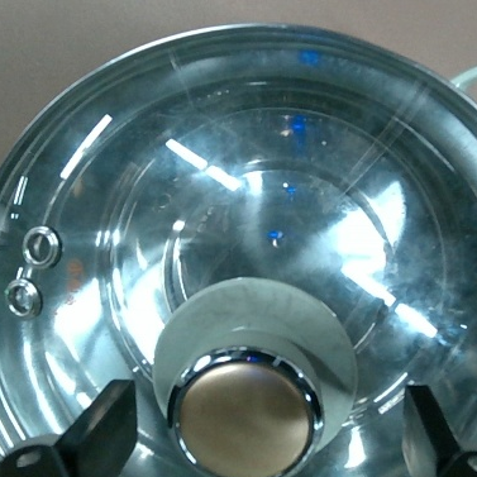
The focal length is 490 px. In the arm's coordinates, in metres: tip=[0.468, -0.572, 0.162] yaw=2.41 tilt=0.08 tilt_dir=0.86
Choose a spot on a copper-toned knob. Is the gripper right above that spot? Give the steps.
Copper-toned knob: pixel (244, 410)
Going straight down, the gripper lands at: (270, 413)
Error right in the picture: about -0.006 m
Error up in the picture: about 0.015 m
Picture right, in the arm's axes = (cos(yaw), sin(yaw)) = (cos(2.41), sin(2.41)) = (-0.744, 0.668)
Picture up, in the arm's axes = (-sin(yaw), cos(yaw)) = (-0.668, -0.744)
Move = error right * picture right + error up * picture up = -0.006 * (-0.744, 0.668) + 0.015 * (-0.668, -0.744) = (-0.006, -0.015) m
Target = tip + move = (0.468, -0.572) + (-0.006, -0.015) = (0.462, -0.587) m
Length of the move = sqrt((-0.006)^2 + (-0.015)^2) = 0.016 m
Lined up (within 0.02 m)? 0.016 < 0.02, so yes
